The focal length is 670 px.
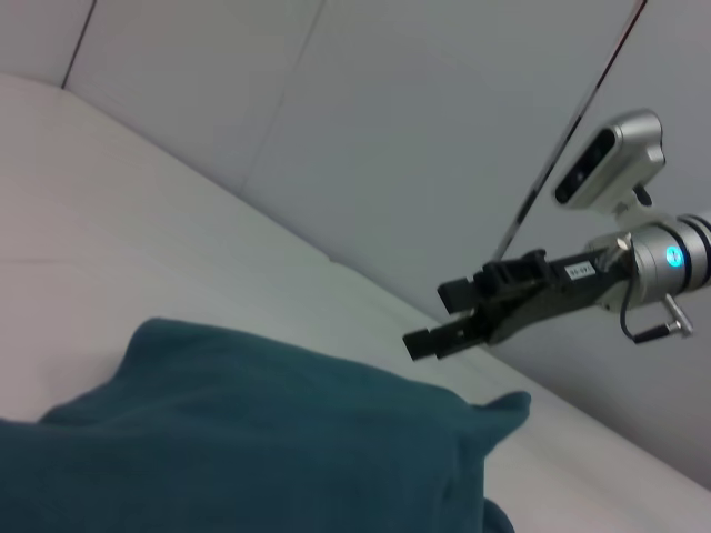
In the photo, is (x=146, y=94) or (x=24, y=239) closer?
(x=24, y=239)

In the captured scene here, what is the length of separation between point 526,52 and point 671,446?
19.20 inches

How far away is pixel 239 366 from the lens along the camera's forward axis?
0.339 m

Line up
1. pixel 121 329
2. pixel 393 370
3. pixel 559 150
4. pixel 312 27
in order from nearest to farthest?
pixel 121 329, pixel 393 370, pixel 559 150, pixel 312 27

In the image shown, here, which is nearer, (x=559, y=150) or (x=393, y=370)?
(x=393, y=370)

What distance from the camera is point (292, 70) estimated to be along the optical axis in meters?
0.956

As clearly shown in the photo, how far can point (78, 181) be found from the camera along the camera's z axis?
0.716 m

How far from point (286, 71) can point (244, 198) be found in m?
0.190

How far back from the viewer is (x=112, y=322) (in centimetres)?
46.3

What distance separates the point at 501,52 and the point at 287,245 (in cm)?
35.8

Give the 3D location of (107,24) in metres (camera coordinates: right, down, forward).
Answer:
(-0.381, -0.390, 1.081)

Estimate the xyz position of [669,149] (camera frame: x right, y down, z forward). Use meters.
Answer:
(0.355, -0.135, 0.758)

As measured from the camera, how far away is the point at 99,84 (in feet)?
3.589

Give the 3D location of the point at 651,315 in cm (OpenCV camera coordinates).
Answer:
(34.1, 5.0, 77.0)

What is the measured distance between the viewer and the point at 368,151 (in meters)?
0.914

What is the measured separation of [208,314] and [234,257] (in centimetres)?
19.3

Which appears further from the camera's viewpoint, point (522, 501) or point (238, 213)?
point (238, 213)

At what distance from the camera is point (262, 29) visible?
3.192ft

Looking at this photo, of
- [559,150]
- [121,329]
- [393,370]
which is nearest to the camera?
[121,329]

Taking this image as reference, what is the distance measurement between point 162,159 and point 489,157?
0.472 m

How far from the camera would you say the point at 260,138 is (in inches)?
38.73

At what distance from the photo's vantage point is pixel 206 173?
1024mm
